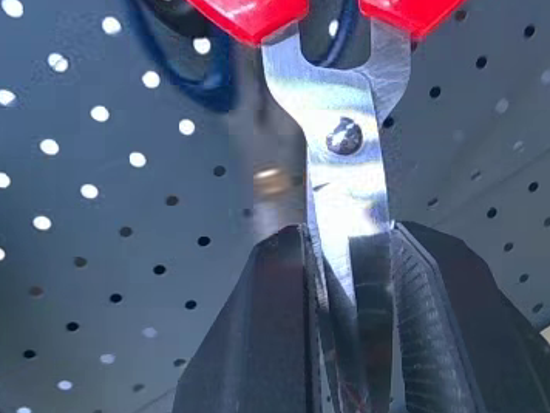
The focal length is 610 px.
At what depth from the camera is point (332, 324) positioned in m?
0.098

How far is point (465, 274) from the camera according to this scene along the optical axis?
79 mm

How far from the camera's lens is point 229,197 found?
0.850 feet

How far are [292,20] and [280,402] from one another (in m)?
0.064

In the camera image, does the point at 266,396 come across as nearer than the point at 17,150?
Yes

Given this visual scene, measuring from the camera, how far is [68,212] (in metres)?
0.250

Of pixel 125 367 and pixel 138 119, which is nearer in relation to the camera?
pixel 138 119

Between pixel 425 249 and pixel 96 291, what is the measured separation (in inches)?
8.44

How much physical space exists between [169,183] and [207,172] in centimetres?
1.6

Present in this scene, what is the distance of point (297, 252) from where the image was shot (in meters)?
0.088

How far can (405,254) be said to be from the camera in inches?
3.53

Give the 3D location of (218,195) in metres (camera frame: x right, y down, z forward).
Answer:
(-0.023, -0.005, 0.258)

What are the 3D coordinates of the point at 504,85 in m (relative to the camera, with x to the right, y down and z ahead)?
(0.099, -0.052, 0.258)

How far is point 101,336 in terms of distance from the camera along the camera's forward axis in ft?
0.937

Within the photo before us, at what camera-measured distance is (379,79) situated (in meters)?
0.101

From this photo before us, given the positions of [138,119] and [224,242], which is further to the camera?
[224,242]

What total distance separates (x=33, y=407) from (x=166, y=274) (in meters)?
0.100
